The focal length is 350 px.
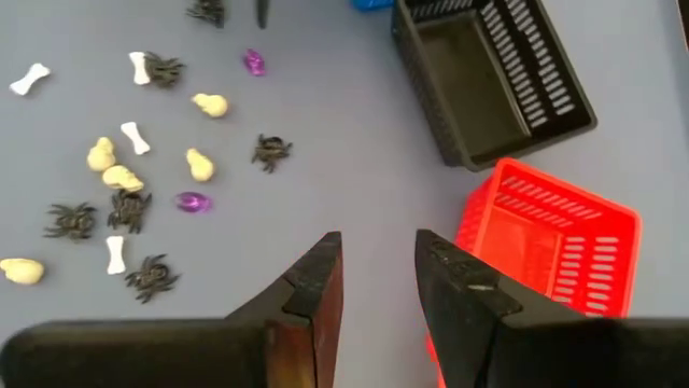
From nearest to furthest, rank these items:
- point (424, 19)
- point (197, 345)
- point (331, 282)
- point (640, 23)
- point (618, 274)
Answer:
point (197, 345) → point (331, 282) → point (618, 274) → point (424, 19) → point (640, 23)

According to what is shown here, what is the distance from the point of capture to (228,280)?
0.246 m

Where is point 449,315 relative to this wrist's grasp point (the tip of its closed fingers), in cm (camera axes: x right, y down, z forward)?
(1.4, 0.9, -3.0)

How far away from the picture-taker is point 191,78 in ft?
0.879

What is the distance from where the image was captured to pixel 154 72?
10.25 inches

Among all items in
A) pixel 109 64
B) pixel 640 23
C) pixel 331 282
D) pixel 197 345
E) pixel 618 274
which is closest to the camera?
pixel 197 345

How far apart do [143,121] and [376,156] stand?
17.7 cm

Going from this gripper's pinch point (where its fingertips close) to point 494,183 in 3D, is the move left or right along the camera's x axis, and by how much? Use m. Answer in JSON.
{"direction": "right", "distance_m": 0.089}

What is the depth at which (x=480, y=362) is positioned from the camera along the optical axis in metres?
0.066

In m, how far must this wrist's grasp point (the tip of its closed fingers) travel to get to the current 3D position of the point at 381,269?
0.161

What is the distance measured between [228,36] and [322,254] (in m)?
0.254

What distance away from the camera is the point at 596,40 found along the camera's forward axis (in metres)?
0.338

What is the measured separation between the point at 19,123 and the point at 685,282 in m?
0.545

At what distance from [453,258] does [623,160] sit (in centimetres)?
33.3

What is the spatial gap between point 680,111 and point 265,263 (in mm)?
417

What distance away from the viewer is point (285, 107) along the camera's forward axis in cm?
27.6

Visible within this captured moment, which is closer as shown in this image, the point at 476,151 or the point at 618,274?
the point at 618,274

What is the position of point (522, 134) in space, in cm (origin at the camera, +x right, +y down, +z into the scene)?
(15.5, -5.1, 29.9)

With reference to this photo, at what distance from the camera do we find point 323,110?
280 mm

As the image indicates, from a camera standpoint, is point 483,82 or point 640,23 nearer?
point 483,82

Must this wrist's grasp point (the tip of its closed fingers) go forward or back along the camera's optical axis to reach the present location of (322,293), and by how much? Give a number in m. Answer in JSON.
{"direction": "back", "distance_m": 0.042}

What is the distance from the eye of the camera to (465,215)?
27.2 centimetres

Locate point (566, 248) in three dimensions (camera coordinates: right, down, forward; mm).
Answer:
(183, 45, 282)

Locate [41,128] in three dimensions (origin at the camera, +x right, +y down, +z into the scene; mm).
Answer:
(-213, -46, 244)

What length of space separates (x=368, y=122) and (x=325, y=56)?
6.6cm

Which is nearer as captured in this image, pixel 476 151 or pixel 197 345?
pixel 197 345

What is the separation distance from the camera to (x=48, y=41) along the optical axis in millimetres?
256
